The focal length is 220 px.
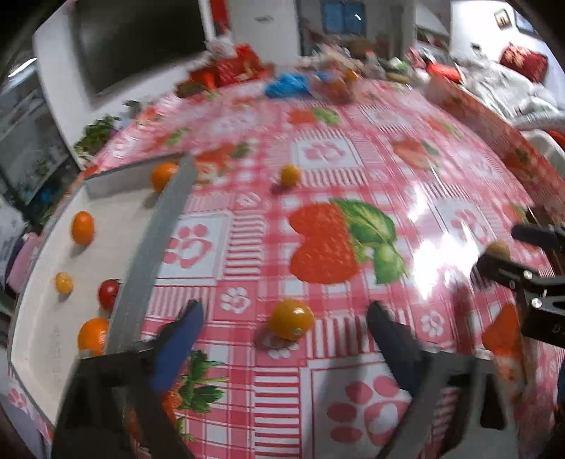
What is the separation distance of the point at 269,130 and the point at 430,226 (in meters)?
0.24

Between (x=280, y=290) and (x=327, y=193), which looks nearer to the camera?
(x=280, y=290)

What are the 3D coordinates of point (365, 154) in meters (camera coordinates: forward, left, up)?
(0.226, -0.093, 0.100)

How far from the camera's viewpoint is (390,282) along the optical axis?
13.3 centimetres

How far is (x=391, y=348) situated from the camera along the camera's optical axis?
0.07 metres

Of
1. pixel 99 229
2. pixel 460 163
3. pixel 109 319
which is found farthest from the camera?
pixel 460 163

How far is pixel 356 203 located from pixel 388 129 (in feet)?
0.62

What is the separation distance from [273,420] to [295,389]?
23 mm

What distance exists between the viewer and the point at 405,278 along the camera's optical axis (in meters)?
0.13

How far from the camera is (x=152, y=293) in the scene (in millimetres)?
143

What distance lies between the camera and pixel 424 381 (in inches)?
1.84

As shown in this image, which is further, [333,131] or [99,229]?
[333,131]

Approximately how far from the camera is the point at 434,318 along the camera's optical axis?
0.370 feet

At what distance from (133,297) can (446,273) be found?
0.22 metres

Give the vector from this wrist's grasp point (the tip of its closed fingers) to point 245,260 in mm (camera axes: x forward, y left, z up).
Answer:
(24, 28, 21)

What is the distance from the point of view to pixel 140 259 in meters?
0.13

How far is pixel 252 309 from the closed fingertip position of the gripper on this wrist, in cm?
2.2

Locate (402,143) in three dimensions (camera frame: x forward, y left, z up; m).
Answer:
(0.241, -0.157, 0.131)

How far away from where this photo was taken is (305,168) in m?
0.21

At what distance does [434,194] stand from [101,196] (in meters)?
0.43

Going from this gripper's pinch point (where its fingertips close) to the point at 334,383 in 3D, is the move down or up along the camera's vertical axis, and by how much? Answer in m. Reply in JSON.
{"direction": "down", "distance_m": 0.044}

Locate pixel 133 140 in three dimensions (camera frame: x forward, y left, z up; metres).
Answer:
(0.339, 0.316, 0.211)

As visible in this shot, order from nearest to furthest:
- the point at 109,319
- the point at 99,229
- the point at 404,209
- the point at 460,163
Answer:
the point at 109,319, the point at 404,209, the point at 99,229, the point at 460,163

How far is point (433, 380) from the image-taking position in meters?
0.05

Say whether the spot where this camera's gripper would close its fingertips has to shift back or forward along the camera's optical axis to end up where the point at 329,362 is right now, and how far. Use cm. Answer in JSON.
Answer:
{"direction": "back", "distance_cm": 2.2}

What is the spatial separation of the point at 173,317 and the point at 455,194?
0.28 m

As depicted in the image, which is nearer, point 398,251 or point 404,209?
point 398,251
